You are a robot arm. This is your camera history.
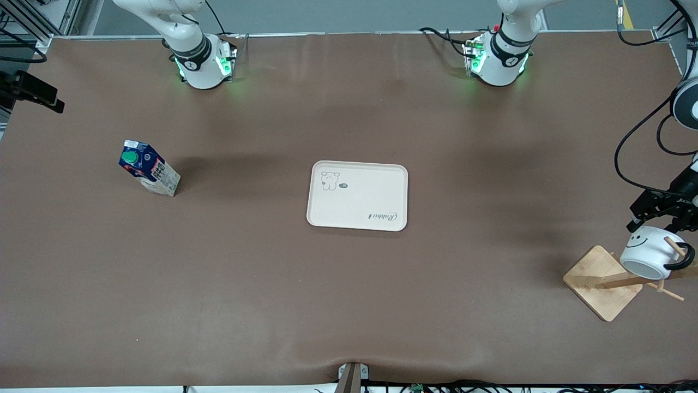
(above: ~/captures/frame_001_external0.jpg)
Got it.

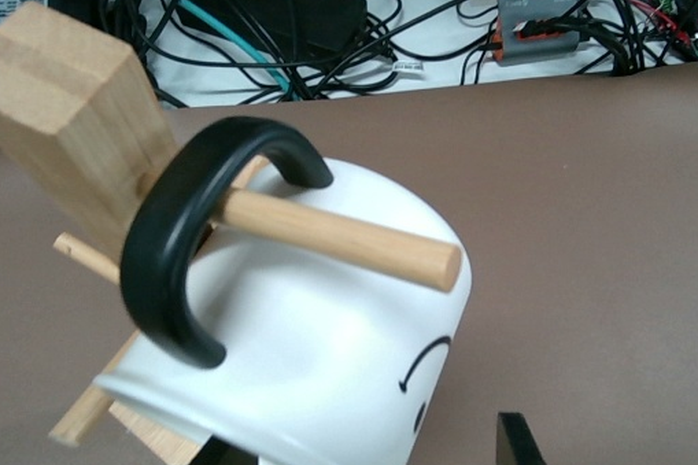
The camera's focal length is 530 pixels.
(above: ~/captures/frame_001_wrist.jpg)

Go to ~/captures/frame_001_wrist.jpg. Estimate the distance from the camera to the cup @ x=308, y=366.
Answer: approximately 13.2 cm
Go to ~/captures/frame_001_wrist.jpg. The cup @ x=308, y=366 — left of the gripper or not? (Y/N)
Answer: Y
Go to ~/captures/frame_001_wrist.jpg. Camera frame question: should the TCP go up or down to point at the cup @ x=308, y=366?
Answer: up
